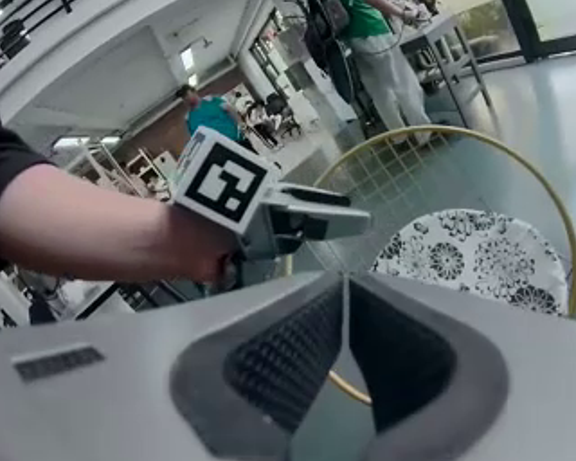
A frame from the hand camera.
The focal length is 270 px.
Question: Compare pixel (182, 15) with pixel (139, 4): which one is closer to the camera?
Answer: pixel (139, 4)

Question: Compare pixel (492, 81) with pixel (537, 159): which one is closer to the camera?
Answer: pixel (537, 159)

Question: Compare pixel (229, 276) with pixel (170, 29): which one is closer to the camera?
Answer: pixel (229, 276)

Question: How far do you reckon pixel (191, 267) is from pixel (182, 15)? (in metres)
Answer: 4.18 m

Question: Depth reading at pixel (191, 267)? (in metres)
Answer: 0.29 m

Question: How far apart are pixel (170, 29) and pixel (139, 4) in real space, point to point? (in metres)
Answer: 1.33 m

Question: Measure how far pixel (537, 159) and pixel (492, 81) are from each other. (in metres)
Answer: 1.22 m

